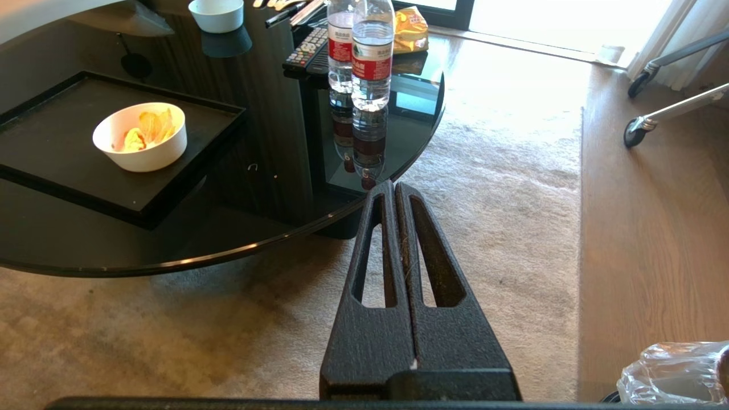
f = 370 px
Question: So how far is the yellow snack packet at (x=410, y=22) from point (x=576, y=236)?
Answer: I'd say 735 mm.

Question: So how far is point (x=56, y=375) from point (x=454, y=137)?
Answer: I'd say 1251 mm.

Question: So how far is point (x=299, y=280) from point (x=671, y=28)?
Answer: I'd say 1668 mm.

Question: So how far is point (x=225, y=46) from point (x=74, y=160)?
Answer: I'd say 404 mm.

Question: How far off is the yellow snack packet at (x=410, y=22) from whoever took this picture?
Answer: Its depth is about 785 mm.

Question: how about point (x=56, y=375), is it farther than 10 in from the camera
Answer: Yes.

